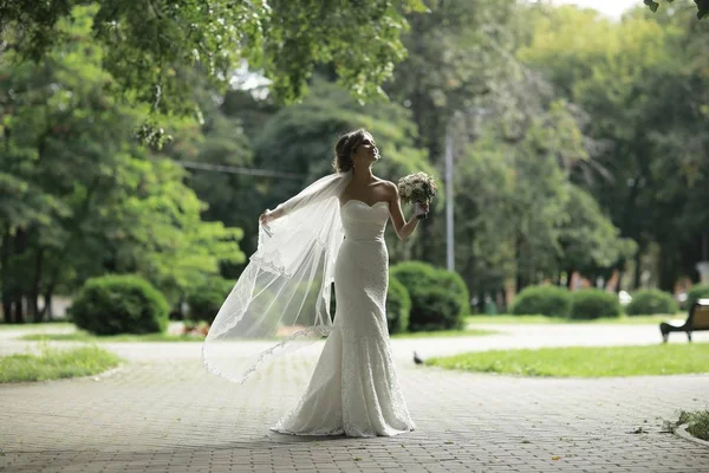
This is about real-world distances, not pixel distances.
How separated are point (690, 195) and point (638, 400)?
49028 mm

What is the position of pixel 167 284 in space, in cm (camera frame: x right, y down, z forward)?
(-670, 171, 4209)

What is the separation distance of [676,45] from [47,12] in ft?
159

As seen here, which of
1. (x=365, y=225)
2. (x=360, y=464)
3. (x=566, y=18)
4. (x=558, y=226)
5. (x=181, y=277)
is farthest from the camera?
(x=566, y=18)

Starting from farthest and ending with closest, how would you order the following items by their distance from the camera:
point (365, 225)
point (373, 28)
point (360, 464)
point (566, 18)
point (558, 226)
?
point (566, 18), point (558, 226), point (373, 28), point (365, 225), point (360, 464)

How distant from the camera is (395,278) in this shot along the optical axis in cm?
3212

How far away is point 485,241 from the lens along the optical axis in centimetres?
5241

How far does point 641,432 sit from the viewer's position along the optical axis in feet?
32.6

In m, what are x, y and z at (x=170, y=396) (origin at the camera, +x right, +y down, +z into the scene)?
(-2.21, 1.93, 14.16)

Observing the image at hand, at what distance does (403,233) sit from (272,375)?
760cm

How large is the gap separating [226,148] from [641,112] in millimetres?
22663

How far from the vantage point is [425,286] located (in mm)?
32500

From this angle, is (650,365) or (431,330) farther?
(431,330)

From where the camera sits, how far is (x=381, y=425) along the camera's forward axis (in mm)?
9797

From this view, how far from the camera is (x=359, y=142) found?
10.4 meters

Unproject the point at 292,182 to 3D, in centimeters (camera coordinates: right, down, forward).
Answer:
(-266, -230, 5041)

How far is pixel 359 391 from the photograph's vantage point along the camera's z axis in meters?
9.91

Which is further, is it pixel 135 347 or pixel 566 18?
pixel 566 18

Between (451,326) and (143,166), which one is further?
(143,166)

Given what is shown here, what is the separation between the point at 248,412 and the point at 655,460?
504cm

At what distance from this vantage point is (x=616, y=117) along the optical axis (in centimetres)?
6194

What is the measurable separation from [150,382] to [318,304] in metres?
6.12

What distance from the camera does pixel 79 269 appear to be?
43094 millimetres
